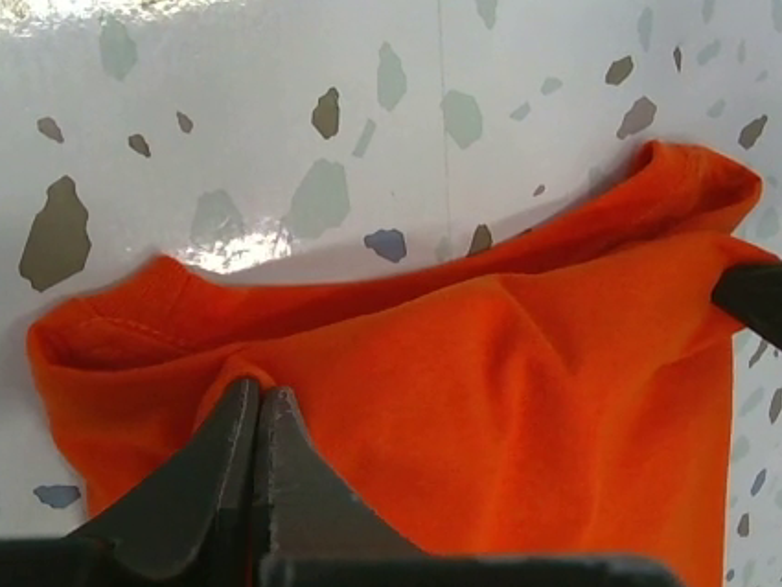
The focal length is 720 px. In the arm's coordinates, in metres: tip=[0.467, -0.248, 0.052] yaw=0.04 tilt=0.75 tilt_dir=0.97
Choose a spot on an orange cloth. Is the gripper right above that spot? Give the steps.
Orange cloth: at (523, 396)
Going straight down, the gripper lands at: (220, 363)
Error right in the picture ≈ 0.081 m
Error up in the picture ≈ -0.019 m
Picture right, in the arm's axes = (cos(yaw), sin(yaw)) = (cos(0.04), sin(0.04)) = (0.999, 0.040)
Picture up, in the arm's axes = (-sin(yaw), cos(yaw)) = (-0.040, 0.999)
Move = error right · picture right + error up · picture up = 0.081 · (0.999, 0.040) + (-0.019) · (-0.040, 0.999) = (0.082, -0.016) m
Goal = tip + move = (0.467, -0.248) + (0.082, -0.016) = (0.549, -0.264) m
Length of the move = √(0.082² + (-0.016)²) = 0.084 m
Lined up (within 0.02 m)? 0.084 ≥ 0.02, so no
